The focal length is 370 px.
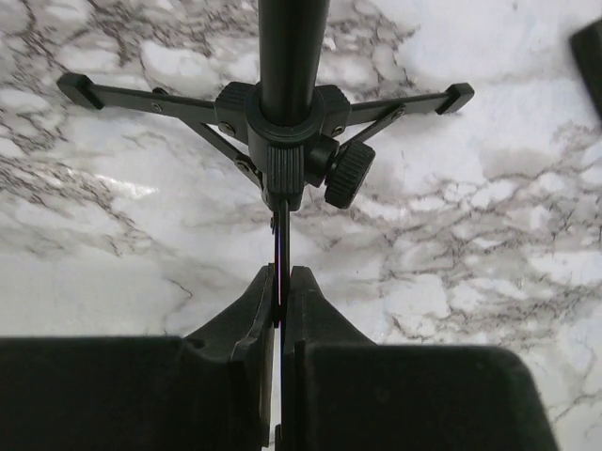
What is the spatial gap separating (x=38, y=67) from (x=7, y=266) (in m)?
0.096

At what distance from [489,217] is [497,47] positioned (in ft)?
0.357

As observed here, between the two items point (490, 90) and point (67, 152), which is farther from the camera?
point (490, 90)

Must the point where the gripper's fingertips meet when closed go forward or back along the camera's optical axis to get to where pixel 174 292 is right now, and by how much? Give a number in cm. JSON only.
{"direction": "forward", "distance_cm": 4.2}

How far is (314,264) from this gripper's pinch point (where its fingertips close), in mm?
61

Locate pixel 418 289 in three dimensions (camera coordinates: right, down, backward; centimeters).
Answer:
(7.0, 3.7, -22.5)

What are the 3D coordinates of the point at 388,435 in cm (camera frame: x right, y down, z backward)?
(0.7, 1.6, -2.9)

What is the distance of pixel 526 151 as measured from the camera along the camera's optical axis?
24.1 centimetres

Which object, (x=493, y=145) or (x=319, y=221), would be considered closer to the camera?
(x=319, y=221)

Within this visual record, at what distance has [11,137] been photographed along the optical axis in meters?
0.172

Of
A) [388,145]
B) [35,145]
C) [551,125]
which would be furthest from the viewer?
[551,125]

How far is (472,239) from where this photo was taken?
0.764 feet

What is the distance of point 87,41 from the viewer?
6.99 inches

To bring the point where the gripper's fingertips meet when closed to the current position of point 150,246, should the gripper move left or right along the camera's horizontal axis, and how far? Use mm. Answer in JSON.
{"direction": "left", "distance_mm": 72}

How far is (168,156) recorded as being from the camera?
0.188m

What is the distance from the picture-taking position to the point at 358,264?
0.706 ft

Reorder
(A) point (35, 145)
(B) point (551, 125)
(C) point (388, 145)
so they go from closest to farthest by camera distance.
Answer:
(A) point (35, 145) < (C) point (388, 145) < (B) point (551, 125)

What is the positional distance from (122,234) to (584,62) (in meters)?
0.304

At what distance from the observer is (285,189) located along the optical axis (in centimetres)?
12.0

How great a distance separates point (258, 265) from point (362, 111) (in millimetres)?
96

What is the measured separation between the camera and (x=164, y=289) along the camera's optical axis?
190 millimetres

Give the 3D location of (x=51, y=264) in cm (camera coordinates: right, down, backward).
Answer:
(-12.3, 1.7, -17.7)

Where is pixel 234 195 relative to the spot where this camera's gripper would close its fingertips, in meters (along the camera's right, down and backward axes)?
(-0.030, -0.037, -0.048)

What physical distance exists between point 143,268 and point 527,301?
24.1 centimetres

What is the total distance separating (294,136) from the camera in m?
0.112

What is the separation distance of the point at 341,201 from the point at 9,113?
0.164m
